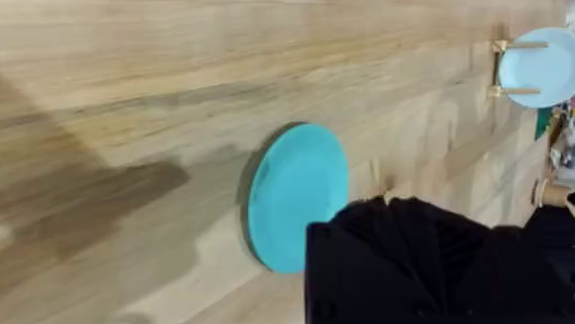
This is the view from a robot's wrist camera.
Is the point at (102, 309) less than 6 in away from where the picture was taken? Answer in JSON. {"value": false}
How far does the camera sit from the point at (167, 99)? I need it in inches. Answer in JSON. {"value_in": 8.4}
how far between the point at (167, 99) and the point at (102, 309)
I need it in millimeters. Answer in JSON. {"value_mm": 113}
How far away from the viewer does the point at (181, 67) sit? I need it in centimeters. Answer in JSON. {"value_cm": 21.6}
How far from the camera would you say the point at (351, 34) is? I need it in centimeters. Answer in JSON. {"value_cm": 32.6}
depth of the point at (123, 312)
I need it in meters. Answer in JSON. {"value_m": 0.210}
